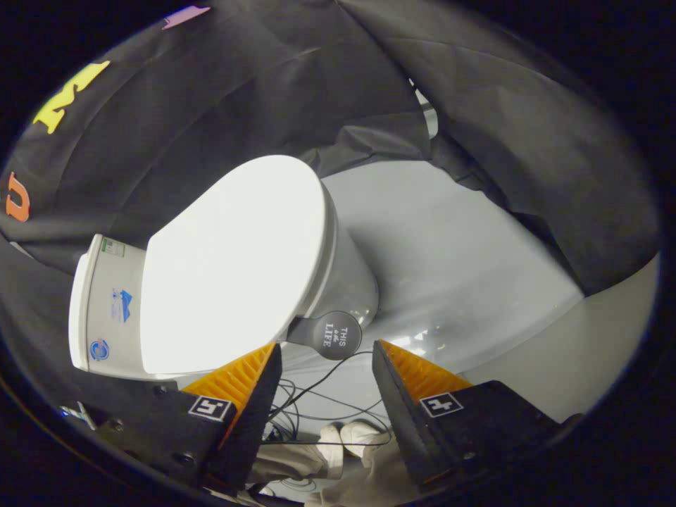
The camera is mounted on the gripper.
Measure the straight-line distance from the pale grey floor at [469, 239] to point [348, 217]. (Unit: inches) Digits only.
16.1
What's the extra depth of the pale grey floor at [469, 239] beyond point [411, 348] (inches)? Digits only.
3.0
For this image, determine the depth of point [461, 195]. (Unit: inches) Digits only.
25.4
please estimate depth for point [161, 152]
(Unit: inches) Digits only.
23.5
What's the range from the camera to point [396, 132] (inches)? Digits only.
30.2
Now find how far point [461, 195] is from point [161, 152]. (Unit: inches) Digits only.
44.4
